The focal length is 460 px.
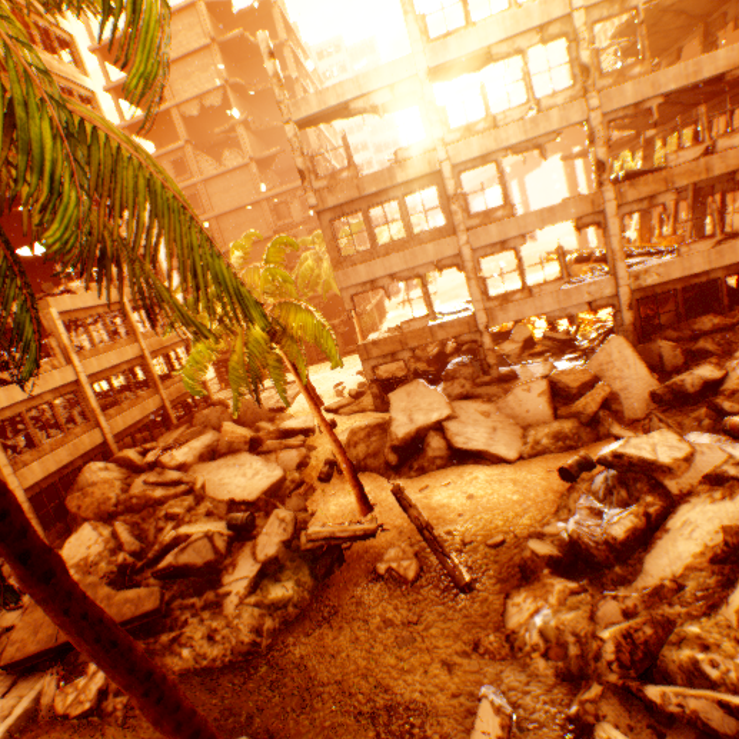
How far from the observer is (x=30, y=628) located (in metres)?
10.9

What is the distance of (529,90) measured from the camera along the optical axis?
15.8 m

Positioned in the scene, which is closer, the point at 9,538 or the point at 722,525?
the point at 9,538

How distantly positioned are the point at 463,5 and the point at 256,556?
18.5 meters

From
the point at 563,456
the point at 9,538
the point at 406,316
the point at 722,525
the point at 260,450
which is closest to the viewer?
the point at 9,538

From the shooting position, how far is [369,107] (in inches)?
647

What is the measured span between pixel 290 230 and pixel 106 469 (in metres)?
27.8

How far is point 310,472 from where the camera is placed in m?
18.8

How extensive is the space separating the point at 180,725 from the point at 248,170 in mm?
41559

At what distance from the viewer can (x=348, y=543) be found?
12991mm

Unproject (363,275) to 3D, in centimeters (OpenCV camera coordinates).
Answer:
(-27, -365, 1779)

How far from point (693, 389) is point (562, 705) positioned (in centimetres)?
1041

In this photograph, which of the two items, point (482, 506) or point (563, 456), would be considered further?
point (563, 456)

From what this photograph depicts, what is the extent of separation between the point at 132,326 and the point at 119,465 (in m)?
8.43

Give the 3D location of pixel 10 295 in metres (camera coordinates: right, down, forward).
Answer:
(-2.88, -0.60, 3.55)

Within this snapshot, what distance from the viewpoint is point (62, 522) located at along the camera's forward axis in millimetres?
17313

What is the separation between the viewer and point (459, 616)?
9.60 meters

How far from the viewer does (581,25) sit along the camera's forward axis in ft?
49.4

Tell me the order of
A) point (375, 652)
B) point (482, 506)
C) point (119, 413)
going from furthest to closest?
point (119, 413), point (482, 506), point (375, 652)

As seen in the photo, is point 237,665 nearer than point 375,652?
No

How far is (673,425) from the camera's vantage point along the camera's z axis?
43.1 feet

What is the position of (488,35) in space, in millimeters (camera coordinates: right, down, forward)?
(3865, -11022, 15436)

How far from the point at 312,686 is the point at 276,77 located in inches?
725
